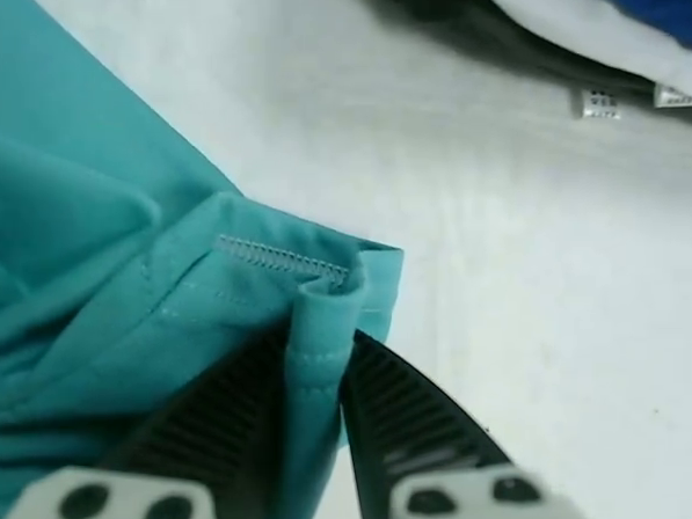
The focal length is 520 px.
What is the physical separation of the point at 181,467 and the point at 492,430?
9.7 cm

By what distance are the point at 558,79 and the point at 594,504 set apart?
133 mm

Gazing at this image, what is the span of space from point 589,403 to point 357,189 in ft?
0.312

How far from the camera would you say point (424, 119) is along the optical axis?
0.162 meters

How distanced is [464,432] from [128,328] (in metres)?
0.081

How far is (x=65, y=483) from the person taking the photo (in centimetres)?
7.4

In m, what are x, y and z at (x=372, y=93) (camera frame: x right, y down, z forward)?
(0.008, -0.051, 0.160)

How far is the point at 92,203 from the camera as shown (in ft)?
0.424

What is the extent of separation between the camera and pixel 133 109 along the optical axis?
0.140 metres

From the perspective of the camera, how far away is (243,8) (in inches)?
6.17

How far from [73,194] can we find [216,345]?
51 millimetres

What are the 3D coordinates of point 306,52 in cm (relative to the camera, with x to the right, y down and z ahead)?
(-1.2, -6.3, 15.8)

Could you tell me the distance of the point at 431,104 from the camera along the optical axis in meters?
0.164

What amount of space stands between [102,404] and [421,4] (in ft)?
0.433

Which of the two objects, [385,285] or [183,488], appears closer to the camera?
[183,488]

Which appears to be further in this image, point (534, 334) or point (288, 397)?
point (534, 334)

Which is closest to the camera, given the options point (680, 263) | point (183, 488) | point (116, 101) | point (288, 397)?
point (183, 488)

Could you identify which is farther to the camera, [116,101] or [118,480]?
[116,101]

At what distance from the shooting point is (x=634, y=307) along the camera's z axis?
0.546 feet

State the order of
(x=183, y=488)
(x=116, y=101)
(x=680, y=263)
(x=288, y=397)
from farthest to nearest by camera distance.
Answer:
1. (x=680, y=263)
2. (x=116, y=101)
3. (x=288, y=397)
4. (x=183, y=488)

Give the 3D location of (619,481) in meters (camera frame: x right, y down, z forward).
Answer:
(0.081, 0.066, 0.156)

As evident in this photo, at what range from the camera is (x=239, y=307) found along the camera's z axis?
0.132 meters

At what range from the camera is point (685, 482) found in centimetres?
16.0
